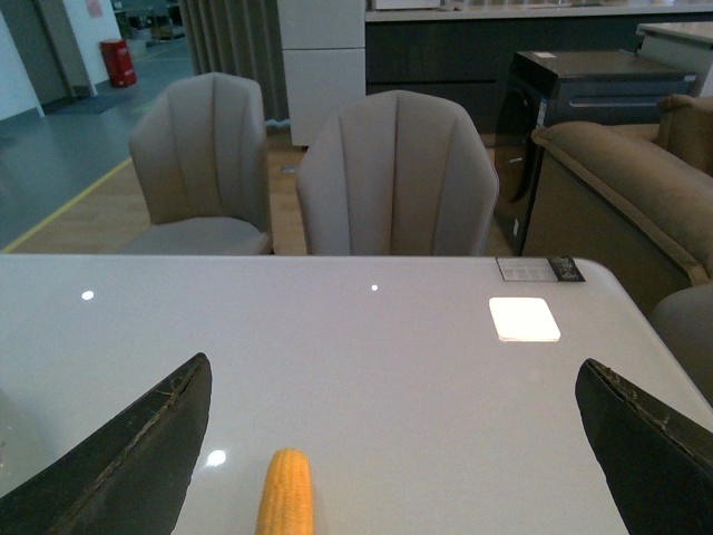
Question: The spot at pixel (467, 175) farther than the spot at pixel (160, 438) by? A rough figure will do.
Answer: approx. 95 cm

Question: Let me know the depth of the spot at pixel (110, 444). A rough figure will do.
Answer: approx. 7 cm

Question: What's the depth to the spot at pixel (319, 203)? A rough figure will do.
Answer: approx. 104 cm

